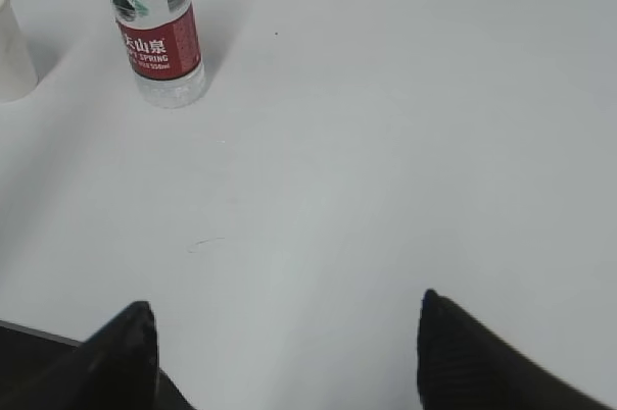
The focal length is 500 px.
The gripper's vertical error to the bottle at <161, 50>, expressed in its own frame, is 0.034 m up.
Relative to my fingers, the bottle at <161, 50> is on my left.
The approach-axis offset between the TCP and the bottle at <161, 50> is 0.341 m.
